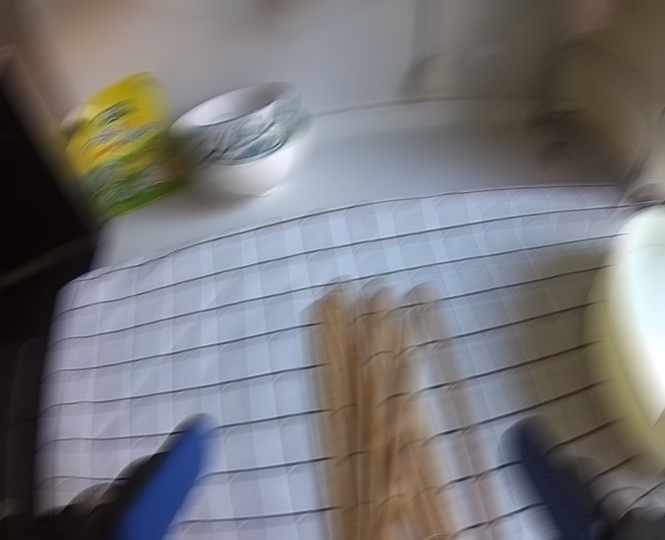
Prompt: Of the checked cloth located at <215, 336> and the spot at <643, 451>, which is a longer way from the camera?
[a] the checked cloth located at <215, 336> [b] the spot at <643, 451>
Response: a

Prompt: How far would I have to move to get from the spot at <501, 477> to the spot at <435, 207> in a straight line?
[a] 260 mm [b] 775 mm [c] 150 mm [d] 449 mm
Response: a

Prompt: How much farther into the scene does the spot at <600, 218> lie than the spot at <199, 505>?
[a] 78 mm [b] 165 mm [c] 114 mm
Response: c

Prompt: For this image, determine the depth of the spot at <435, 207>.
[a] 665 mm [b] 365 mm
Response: b

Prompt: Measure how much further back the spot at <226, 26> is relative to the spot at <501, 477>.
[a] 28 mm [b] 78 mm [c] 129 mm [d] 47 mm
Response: c

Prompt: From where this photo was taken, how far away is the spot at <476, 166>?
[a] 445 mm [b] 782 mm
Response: a

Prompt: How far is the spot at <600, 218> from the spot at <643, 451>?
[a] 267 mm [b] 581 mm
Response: a

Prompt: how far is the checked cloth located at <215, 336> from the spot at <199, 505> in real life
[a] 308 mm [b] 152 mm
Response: b

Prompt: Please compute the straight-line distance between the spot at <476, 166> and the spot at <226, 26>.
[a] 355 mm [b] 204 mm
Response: a

